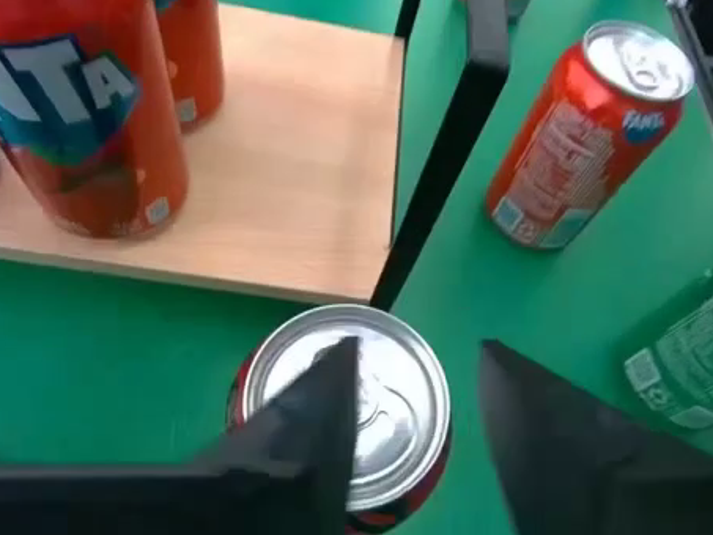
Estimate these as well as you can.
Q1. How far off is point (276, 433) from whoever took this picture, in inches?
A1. 2.5 inches.

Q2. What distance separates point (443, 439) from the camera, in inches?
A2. 4.9 inches.

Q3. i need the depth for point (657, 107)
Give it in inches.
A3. 8.6 inches.

